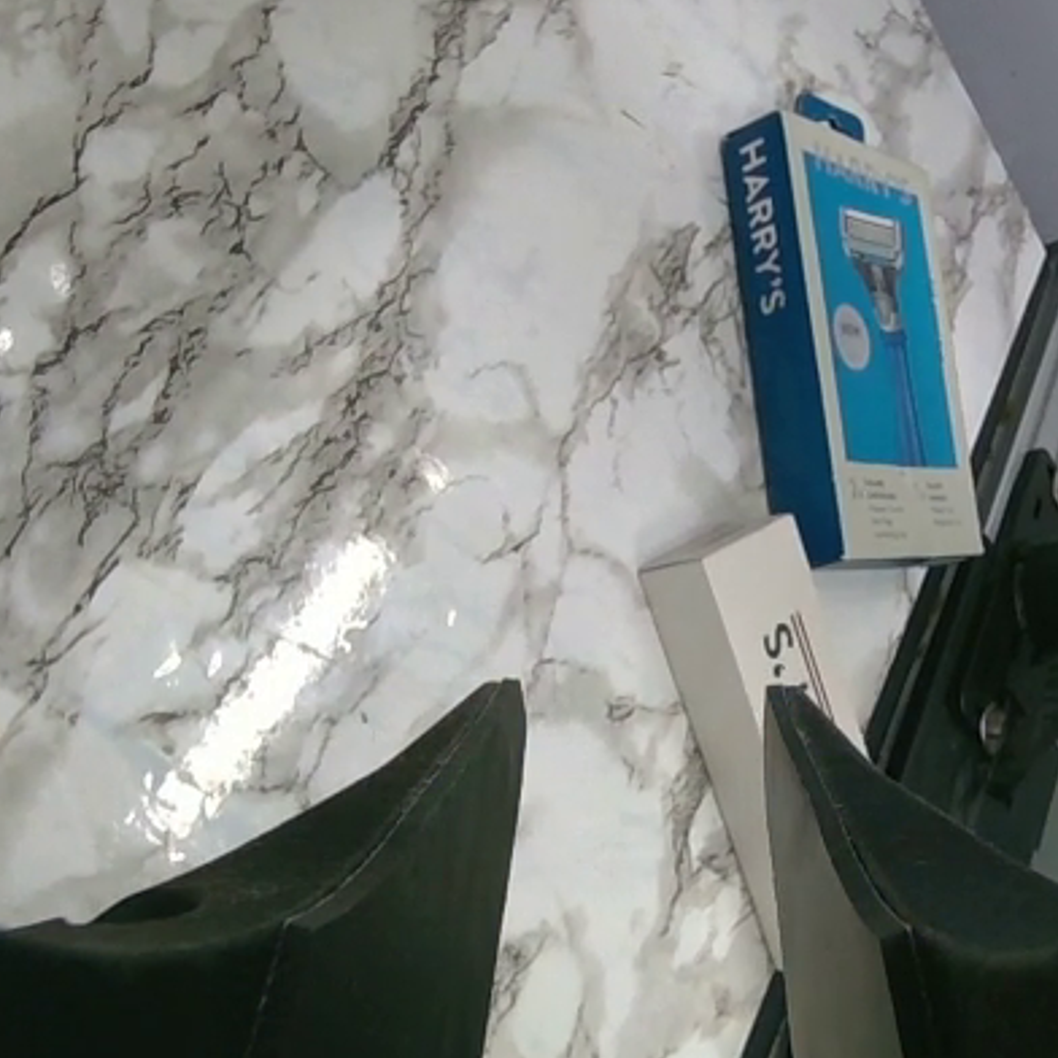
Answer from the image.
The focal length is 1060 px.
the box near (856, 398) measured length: 0.21 m
